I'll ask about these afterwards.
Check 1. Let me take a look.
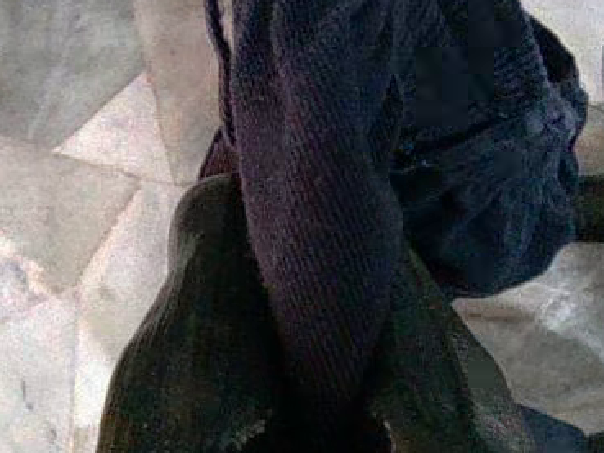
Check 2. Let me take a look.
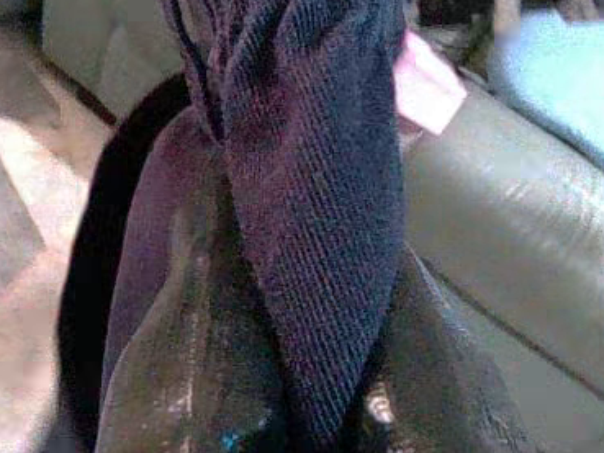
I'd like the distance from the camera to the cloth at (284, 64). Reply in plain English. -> From where the picture was taken, the cloth at (284, 64) is about 0.068 metres away.
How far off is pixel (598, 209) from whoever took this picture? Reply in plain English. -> From where the picture was taken, pixel (598, 209) is about 1.090 metres away.
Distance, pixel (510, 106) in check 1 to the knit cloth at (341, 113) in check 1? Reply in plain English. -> A string stretched from pixel (510, 106) in check 1 to the knit cloth at (341, 113) in check 1 would measure 0.070 metres.
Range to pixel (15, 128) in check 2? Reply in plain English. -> The picture puts pixel (15, 128) in check 2 at a depth of 1.107 metres.
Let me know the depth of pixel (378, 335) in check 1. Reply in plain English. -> From the lens, pixel (378, 335) in check 1 is about 0.062 metres away.
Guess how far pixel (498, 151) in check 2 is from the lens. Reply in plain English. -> The distance between the lens and pixel (498, 151) in check 2 is 1.047 metres.
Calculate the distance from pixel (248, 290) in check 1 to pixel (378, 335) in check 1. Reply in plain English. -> The straight-line distance between pixel (248, 290) in check 1 and pixel (378, 335) in check 1 is 0.013 metres.
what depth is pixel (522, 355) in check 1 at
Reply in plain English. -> The estimated depth of pixel (522, 355) in check 1 from the camera is 0.673 metres.
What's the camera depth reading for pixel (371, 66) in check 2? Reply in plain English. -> From the lens, pixel (371, 66) in check 2 is about 0.069 metres away.
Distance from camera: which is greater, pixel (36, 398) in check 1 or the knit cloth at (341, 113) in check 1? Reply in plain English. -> As for pixel (36, 398) in check 1 and the knit cloth at (341, 113) in check 1, the farther away is pixel (36, 398) in check 1.
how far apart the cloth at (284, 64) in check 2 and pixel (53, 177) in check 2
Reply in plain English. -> From the cloth at (284, 64) in check 2 to pixel (53, 177) in check 2 it is 1.097 metres.
